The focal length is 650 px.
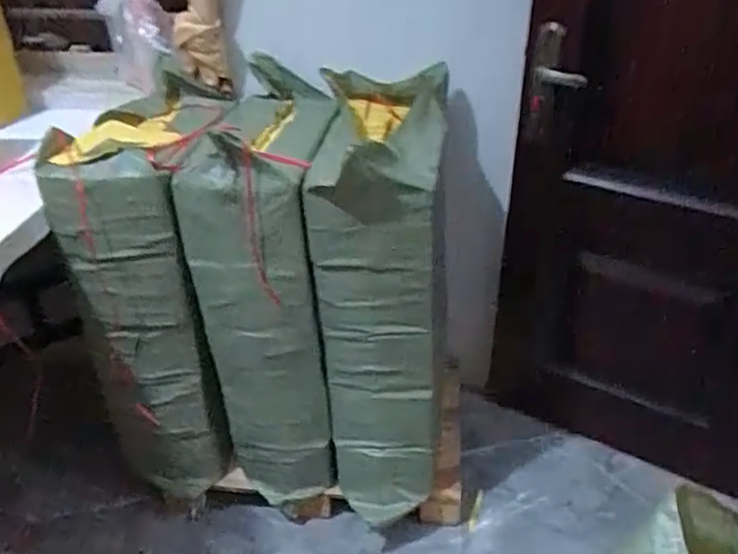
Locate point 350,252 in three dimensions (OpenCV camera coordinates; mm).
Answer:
(-34, -46, 1198)

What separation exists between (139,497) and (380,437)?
0.64 m

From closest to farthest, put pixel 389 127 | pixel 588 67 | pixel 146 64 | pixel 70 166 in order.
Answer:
pixel 588 67
pixel 70 166
pixel 389 127
pixel 146 64

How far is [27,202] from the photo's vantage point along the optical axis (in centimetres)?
126.8

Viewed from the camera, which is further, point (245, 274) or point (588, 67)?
point (245, 274)

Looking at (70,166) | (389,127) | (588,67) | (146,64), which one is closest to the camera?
(588,67)

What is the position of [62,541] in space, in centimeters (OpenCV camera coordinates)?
(-73.0, 63.1, 157.3)

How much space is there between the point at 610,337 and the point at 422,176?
2.591 feet

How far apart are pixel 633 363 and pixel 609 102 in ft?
2.38

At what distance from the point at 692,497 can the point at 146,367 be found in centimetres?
108.7

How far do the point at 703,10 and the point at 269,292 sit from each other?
2.863ft

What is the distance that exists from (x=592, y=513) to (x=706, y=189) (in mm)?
802

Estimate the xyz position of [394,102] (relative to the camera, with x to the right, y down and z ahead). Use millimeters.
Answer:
(57, -390, 1440)

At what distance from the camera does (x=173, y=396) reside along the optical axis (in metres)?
1.47

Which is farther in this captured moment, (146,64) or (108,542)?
(146,64)

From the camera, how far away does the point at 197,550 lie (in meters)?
1.53

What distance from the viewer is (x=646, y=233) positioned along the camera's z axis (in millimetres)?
1430

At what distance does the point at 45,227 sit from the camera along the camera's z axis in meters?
1.27

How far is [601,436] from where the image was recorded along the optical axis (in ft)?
5.49

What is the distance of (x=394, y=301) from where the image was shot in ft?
4.09

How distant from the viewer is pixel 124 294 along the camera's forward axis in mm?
1302

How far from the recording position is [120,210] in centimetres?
125.2
